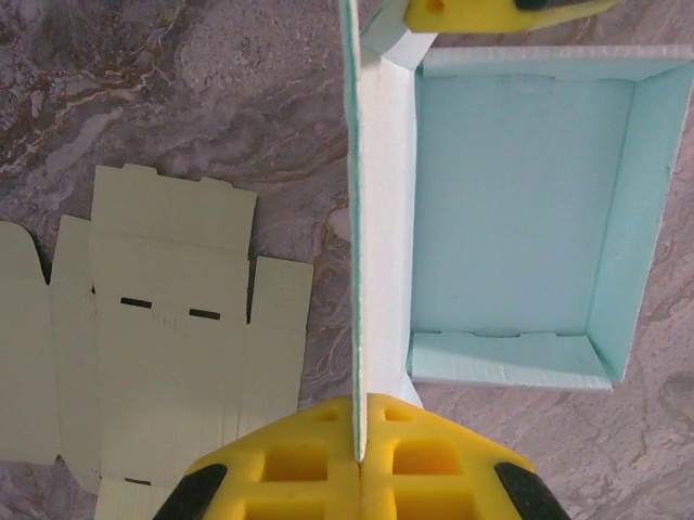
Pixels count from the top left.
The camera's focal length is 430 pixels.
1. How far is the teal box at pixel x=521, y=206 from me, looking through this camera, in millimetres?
217 mm
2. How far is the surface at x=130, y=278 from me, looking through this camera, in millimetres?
263 mm
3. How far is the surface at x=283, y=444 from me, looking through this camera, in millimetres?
70 mm
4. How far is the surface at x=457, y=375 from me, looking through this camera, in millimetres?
220 mm
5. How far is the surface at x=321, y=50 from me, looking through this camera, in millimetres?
222 mm
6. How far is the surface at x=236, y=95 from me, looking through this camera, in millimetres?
236 mm
